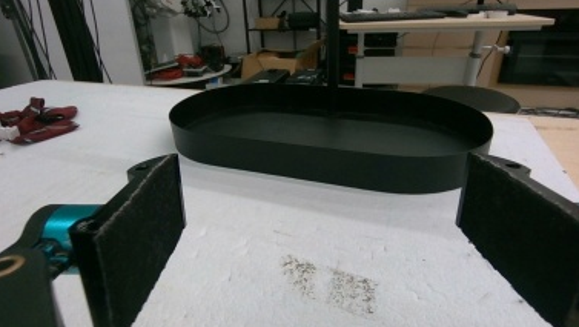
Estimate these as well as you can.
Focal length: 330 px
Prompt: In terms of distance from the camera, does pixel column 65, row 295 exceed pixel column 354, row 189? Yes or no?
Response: no

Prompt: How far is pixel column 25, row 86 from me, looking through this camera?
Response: Estimated at 58.4 centimeters.

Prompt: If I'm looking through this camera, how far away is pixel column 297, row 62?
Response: It's about 251.1 centimeters away.

